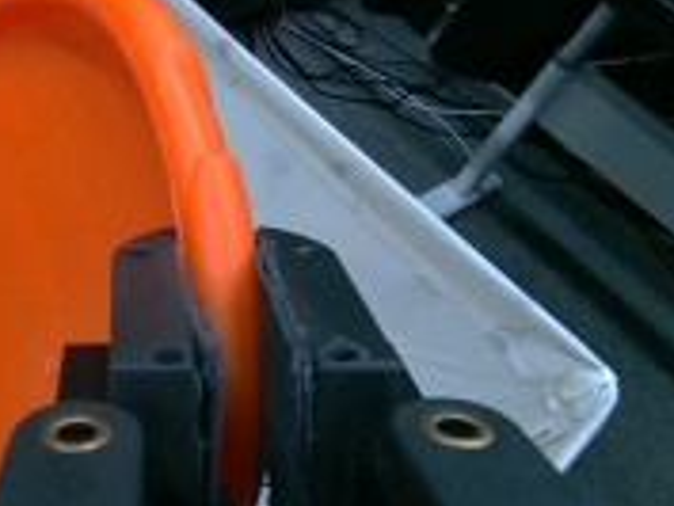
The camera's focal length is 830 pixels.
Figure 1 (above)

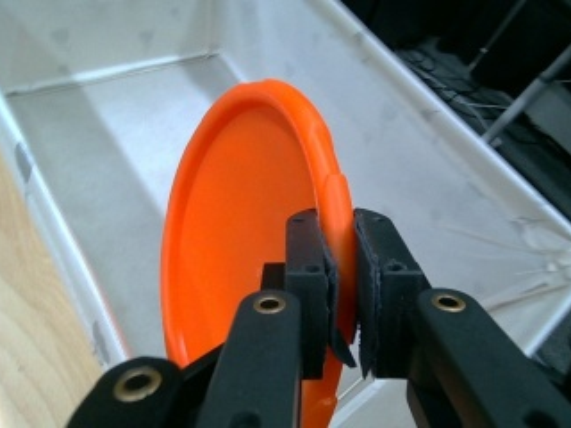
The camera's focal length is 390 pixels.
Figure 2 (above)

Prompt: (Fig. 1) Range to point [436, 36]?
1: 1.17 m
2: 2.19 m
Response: 2: 2.19 m

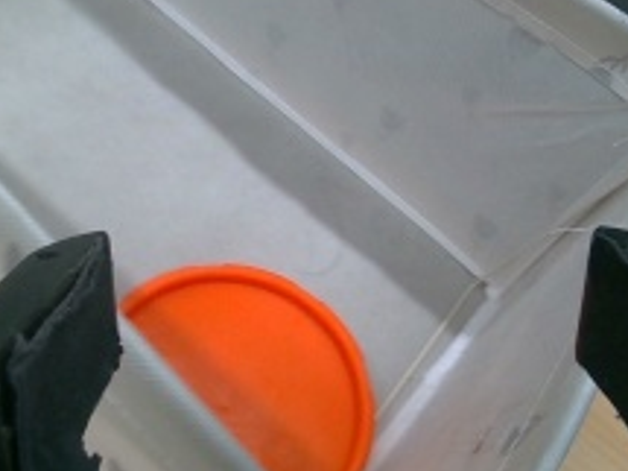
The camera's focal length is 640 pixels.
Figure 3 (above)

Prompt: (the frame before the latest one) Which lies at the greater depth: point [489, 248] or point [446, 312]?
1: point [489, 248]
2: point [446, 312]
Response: 1: point [489, 248]

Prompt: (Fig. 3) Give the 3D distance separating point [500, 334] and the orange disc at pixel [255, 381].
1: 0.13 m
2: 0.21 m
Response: 1: 0.13 m

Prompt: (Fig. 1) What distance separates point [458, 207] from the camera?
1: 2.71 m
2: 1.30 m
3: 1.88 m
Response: 3: 1.88 m

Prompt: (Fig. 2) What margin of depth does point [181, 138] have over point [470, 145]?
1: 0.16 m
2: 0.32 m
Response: 1: 0.16 m

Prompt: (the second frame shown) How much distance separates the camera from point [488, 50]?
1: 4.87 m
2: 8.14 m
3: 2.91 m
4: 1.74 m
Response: 4: 1.74 m

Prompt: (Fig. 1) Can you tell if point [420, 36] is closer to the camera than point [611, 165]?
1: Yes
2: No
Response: 2: No

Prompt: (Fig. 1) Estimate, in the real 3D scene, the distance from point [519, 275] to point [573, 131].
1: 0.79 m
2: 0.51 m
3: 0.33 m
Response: 3: 0.33 m

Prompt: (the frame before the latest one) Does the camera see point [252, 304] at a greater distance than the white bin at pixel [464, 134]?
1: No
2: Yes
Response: 1: No

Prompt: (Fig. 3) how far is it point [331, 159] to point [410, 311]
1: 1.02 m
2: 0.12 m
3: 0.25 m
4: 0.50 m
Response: 2: 0.12 m

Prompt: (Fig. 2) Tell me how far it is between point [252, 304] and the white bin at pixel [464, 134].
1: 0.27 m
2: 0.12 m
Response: 1: 0.27 m

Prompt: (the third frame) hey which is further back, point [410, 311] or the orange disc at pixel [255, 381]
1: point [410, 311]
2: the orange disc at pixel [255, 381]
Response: 1: point [410, 311]

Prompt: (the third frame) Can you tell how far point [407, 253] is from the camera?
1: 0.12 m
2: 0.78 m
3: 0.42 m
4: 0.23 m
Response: 3: 0.42 m

